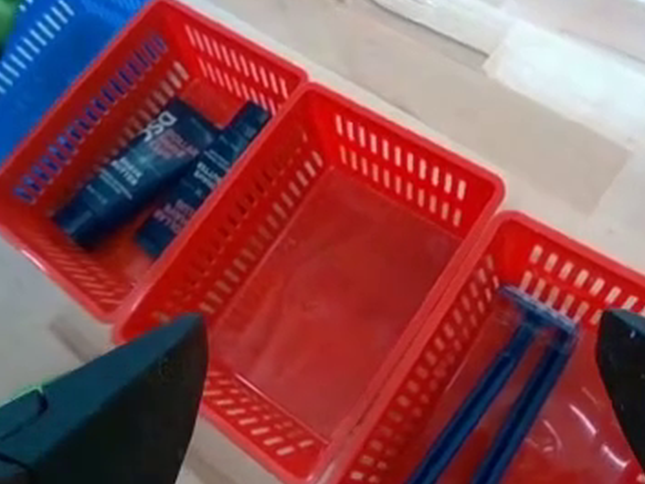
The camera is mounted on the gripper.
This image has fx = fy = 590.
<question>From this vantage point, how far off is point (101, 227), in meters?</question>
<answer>about 0.333 meters</answer>
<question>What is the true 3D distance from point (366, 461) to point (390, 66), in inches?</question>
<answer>about 8.9 inches</answer>
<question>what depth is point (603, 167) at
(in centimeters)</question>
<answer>about 30.0 centimeters</answer>
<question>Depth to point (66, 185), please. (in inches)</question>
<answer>about 13.5 inches</answer>
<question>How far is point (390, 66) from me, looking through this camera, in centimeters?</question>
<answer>about 35.3 centimeters</answer>
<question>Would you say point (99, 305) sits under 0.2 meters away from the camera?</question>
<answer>no</answer>
